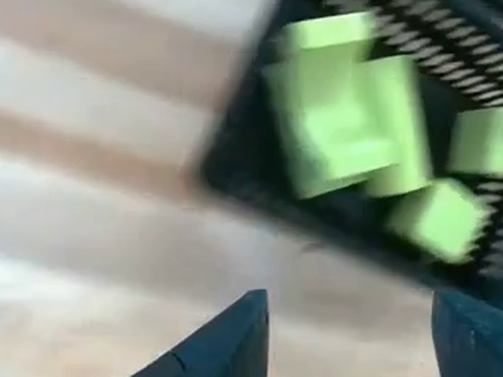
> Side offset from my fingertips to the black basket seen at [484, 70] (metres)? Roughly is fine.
Right: 0.07 m
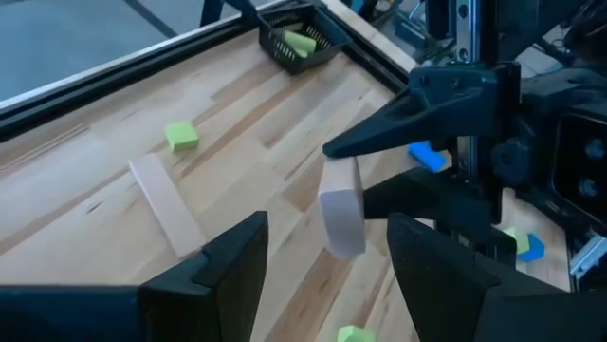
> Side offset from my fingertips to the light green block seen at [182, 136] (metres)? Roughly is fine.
Left: 0.16 m
